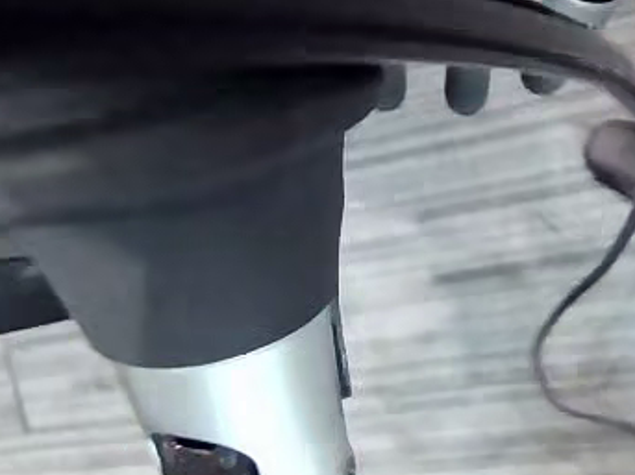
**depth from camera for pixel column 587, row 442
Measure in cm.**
54.0 cm

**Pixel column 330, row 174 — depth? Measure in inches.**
2.9 in

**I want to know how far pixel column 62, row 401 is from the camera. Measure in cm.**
81.4 cm

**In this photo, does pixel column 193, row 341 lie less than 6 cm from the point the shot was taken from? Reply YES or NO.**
NO

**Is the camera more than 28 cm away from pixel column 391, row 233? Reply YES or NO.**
YES

